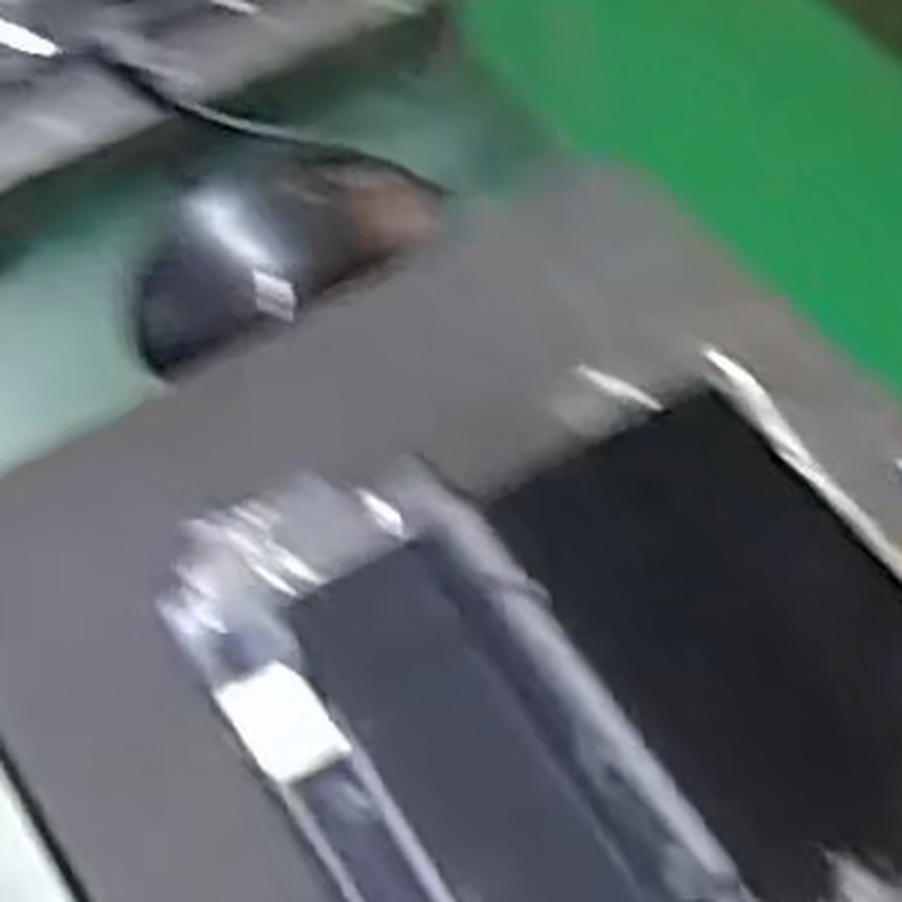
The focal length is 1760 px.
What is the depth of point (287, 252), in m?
0.55
